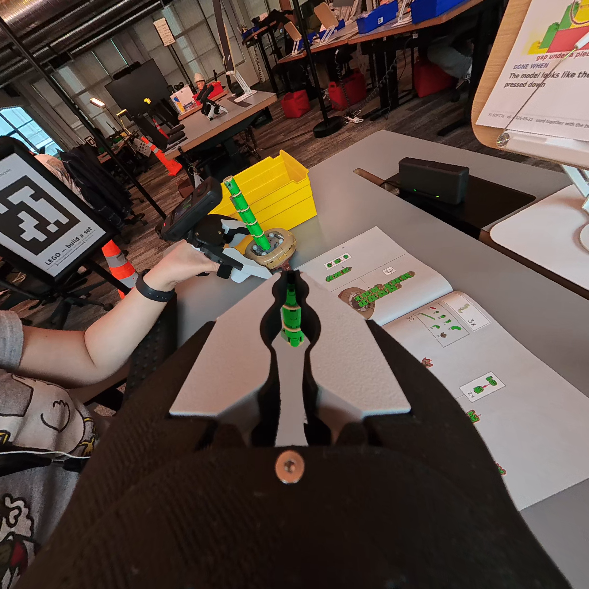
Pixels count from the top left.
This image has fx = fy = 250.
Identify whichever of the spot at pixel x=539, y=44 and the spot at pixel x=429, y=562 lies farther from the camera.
the spot at pixel x=539, y=44
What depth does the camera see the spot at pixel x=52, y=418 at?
0.341 m
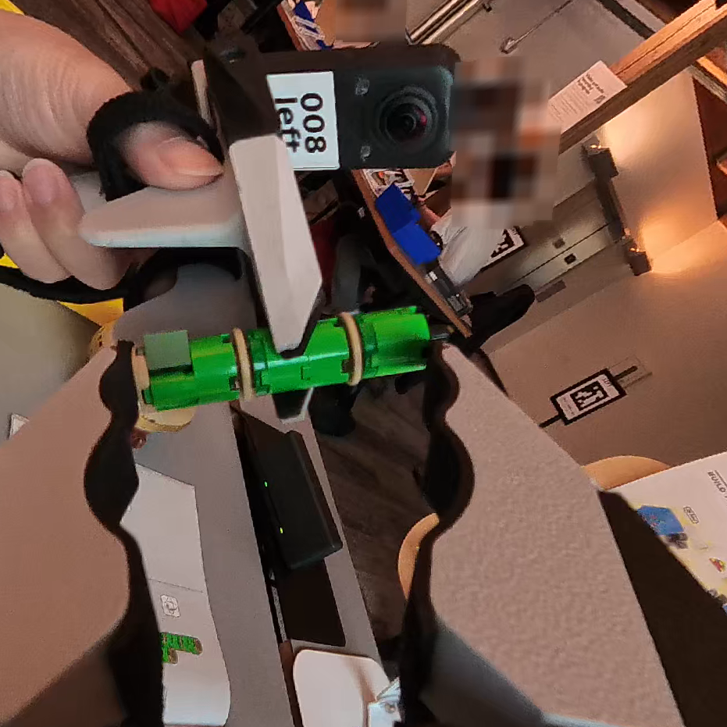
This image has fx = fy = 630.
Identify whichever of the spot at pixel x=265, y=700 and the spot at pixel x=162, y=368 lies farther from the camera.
the spot at pixel x=265, y=700
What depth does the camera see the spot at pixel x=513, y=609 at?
0.074 m
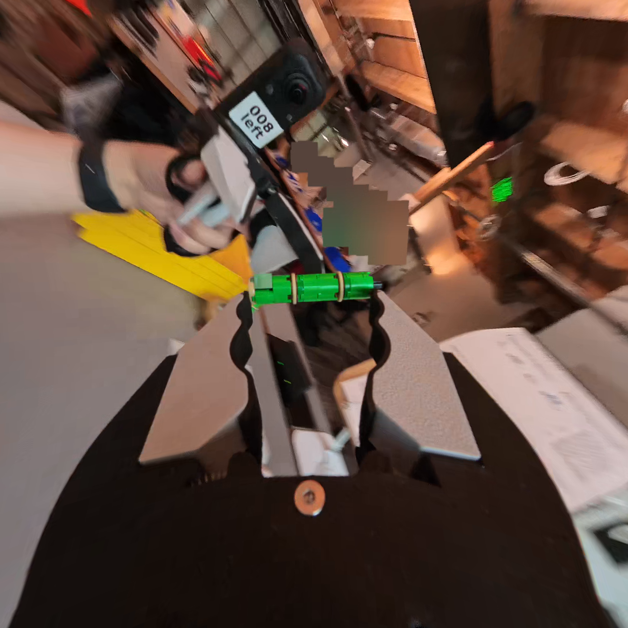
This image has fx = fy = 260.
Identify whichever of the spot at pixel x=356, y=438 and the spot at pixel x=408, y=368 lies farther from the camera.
the spot at pixel x=356, y=438
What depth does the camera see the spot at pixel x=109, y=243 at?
0.423 m
